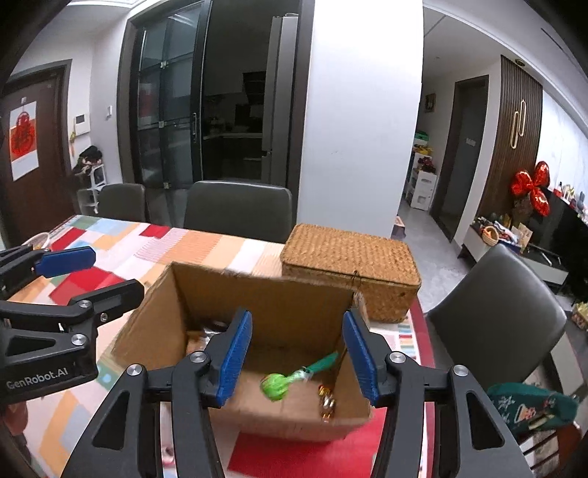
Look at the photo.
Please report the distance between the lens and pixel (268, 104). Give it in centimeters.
Approximately 125.0 centimeters.
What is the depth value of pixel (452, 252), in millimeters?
Roughly 2130 millimeters from the viewpoint.
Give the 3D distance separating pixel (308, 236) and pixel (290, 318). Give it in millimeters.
~213 millimeters
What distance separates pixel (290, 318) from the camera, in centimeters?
About 27.7 centimeters.
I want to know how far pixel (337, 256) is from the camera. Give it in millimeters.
Its depth is about 400 millimeters.
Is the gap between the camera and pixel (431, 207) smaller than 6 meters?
yes
